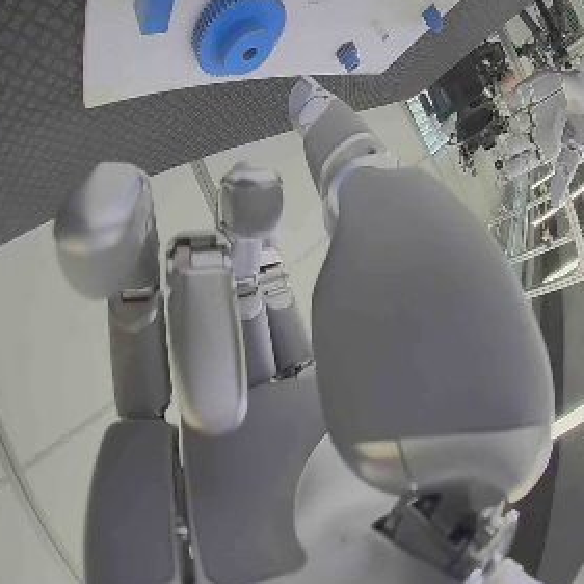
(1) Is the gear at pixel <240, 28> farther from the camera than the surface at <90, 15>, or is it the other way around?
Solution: The gear at pixel <240, 28>
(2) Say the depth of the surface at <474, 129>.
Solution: 57.7 inches
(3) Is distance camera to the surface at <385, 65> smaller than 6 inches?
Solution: No
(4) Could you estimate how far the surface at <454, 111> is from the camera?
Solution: 57.6 inches
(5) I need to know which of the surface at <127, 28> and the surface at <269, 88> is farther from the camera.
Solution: The surface at <269, 88>
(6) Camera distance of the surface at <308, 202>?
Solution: 47.3 inches
